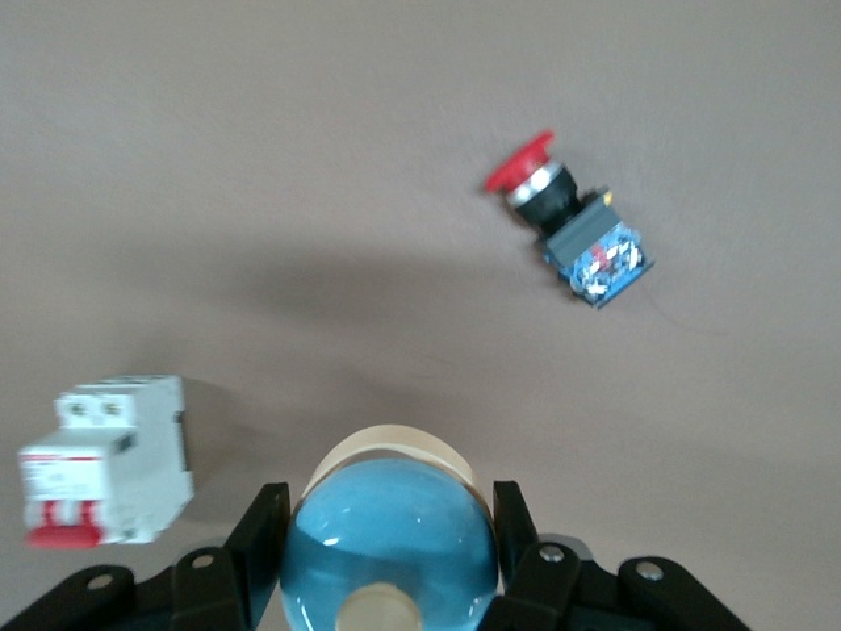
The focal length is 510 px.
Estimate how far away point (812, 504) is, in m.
0.265
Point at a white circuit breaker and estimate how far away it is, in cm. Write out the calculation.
Position in the image: (109, 479)
Edges: (96, 382), (113, 542)
Span in pixels = sqrt((113 - 96)**2 + (542 - 382)**2) = 161 px
Real span ~ 7.5 cm
Distance = focal length * real span / span in pixels = 510 * 7.5 / 161 = 23.8 cm
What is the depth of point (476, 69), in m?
0.241
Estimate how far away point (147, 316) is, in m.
0.273
